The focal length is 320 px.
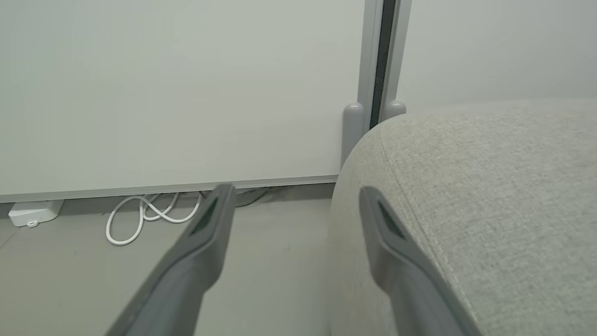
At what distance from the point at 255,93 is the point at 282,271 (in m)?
0.33

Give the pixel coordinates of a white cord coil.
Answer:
[148,212]

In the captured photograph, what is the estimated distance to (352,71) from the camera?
0.57 m

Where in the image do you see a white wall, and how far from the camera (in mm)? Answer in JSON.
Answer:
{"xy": [115, 65], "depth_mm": 535}

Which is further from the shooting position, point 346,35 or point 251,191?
point 251,191

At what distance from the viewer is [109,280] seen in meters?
0.57

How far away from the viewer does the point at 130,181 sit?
665 millimetres

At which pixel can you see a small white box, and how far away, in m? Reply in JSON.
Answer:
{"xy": [36, 211], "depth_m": 0.695}

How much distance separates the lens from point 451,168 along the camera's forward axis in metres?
0.21

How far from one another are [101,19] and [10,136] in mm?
312

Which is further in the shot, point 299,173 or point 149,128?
point 299,173

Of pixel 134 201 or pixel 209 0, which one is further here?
pixel 134 201

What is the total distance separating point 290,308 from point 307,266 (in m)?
0.09

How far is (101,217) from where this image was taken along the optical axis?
2.349 feet

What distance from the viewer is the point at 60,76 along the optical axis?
539 mm

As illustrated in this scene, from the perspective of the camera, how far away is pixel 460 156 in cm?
22.2

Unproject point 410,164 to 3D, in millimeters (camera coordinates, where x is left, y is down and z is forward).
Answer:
(-84, -3, 238)

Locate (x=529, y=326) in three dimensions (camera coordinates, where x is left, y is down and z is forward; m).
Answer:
(-0.093, 0.064, 0.121)

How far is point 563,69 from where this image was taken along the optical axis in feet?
1.93

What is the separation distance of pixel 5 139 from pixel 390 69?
74.5 centimetres

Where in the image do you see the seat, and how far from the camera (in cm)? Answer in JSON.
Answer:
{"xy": [567, 206], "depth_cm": 16.1}
